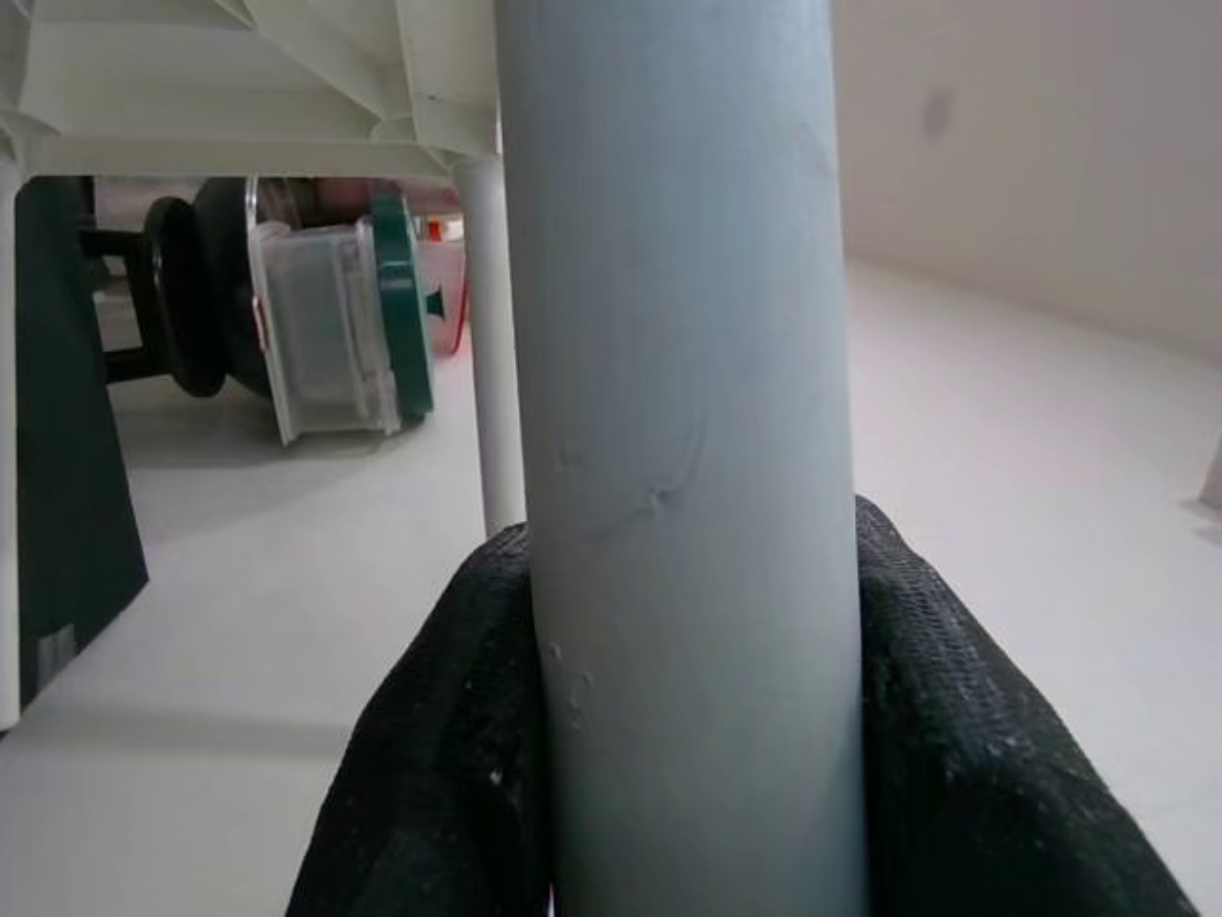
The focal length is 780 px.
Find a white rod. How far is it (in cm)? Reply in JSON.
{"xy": [673, 125], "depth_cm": 5.8}
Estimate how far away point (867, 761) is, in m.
0.065
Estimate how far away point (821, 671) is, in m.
0.062
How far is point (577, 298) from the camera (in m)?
0.060
